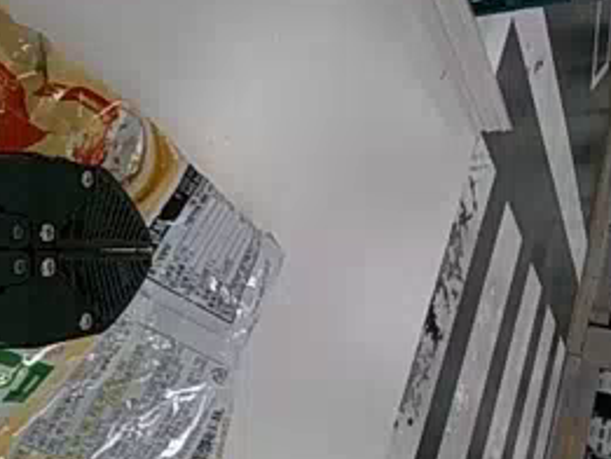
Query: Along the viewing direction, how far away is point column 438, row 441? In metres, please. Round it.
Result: Around 2.80 m
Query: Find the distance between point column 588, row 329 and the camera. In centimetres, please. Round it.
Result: Around 592 cm
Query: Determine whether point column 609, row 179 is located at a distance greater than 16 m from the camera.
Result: No
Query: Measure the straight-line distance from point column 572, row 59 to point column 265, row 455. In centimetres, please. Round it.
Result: Around 506 cm
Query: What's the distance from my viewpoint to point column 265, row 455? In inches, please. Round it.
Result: Around 15 in
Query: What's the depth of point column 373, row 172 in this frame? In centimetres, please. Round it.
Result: Around 48 cm
